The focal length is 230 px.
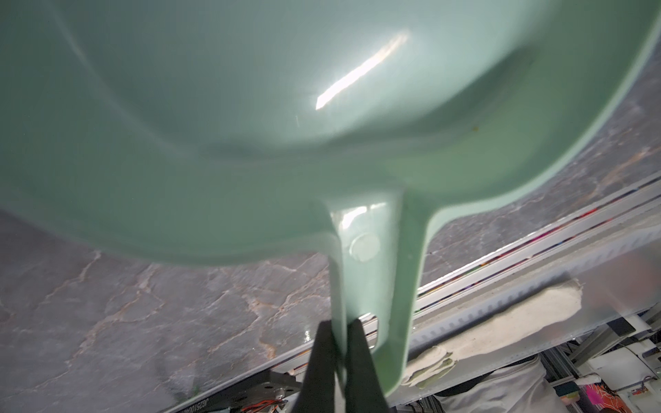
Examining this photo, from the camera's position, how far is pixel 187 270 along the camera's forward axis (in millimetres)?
115

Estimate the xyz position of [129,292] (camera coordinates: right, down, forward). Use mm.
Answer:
(-103, 41, 116)

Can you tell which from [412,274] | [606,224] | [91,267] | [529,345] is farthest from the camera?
[529,345]

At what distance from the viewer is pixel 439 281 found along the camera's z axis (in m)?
0.191

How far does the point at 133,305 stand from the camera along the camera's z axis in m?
0.123

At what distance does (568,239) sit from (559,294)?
0.279ft

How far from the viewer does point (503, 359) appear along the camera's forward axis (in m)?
0.483

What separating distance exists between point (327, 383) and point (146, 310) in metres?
0.122

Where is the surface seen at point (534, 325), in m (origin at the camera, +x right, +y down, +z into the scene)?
(0.262, 0.148, 0.303)

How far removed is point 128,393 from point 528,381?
3.438ft

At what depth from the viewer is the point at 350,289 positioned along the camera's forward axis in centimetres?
8.0

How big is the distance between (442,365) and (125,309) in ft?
1.209

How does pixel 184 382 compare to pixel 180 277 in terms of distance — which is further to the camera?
pixel 184 382

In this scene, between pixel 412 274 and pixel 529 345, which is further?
pixel 529 345

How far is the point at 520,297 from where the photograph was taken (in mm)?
250

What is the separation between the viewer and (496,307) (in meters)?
0.256

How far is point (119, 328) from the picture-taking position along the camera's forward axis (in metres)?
0.134
